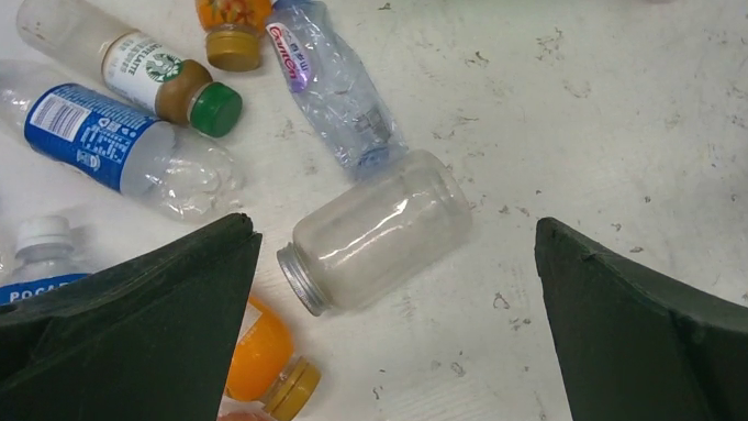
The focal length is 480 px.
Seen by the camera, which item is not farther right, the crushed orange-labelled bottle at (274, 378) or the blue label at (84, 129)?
The blue label
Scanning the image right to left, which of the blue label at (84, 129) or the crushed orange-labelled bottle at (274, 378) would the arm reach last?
The blue label
